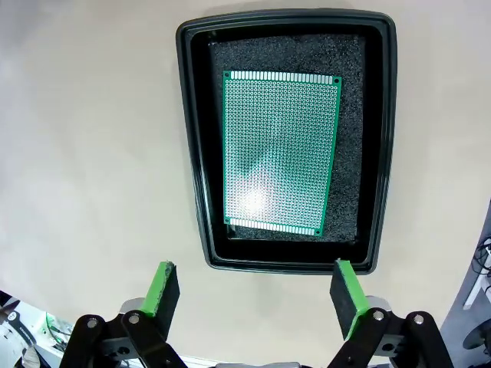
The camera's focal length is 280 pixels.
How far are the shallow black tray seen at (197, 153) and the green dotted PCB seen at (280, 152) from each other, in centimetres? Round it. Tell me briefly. approx 6 cm
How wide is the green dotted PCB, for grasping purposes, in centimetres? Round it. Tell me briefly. Just about 8 cm.
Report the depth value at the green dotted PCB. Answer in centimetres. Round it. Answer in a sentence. It's about 20 cm away.
